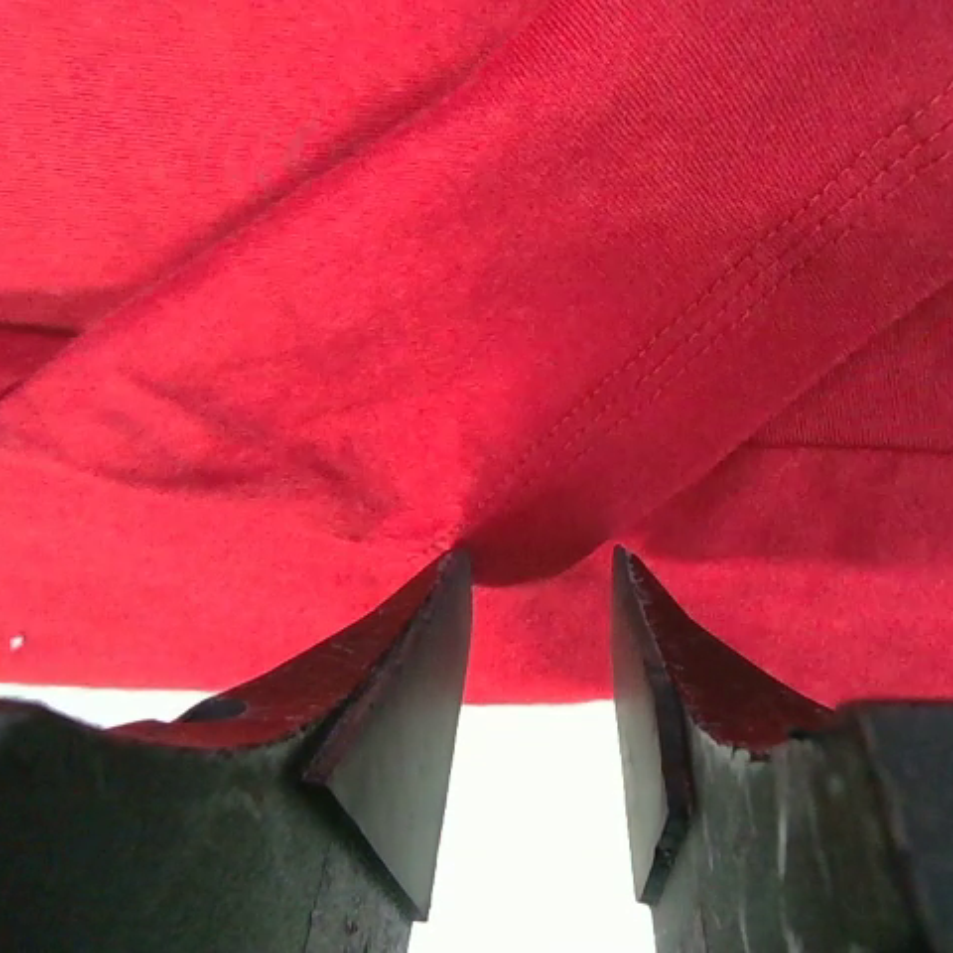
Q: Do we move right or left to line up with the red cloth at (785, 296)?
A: right
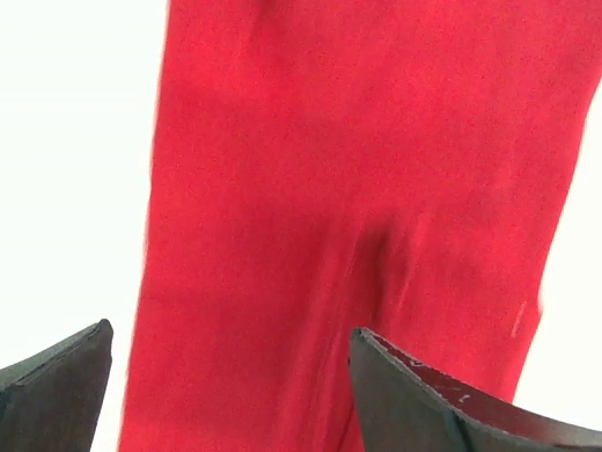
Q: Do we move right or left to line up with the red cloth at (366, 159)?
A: right
